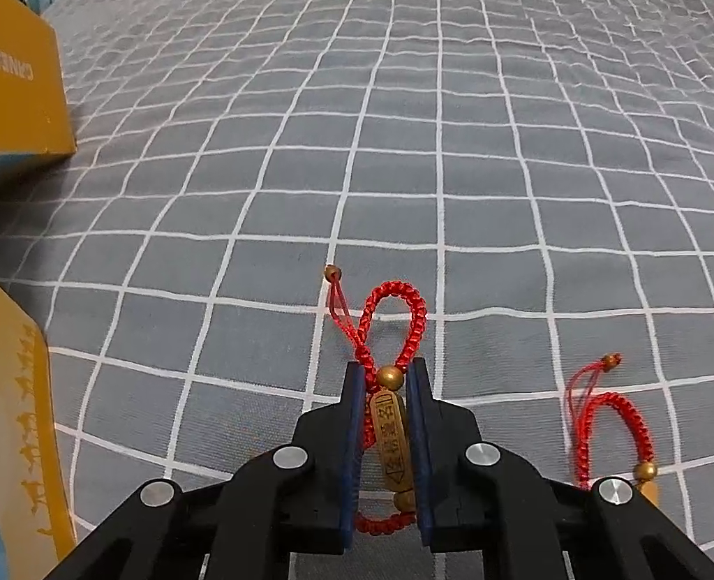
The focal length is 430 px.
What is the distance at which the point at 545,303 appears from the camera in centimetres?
17.3

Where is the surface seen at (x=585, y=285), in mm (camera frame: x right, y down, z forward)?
(104, -2, 176)

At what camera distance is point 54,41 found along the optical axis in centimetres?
24.3

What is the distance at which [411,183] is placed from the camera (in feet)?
0.73

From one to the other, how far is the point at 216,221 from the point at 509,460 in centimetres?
18.7

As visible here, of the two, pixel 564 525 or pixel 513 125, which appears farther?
pixel 513 125

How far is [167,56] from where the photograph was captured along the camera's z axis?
14.35 inches

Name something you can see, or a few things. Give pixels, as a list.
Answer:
- red cord bracelet (390, 436)

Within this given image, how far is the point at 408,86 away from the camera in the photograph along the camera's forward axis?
0.28 m

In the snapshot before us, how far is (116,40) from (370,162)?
1.472ft

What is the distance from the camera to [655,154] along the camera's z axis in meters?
0.23

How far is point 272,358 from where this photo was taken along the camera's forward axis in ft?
0.55

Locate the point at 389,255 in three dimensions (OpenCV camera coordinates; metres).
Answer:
(0.015, -0.016, 0.194)

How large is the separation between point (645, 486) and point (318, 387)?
13.0 centimetres

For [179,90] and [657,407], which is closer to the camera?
[657,407]

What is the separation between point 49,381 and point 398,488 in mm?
170

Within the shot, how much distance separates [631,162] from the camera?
0.749 ft

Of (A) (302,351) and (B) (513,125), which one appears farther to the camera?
(B) (513,125)
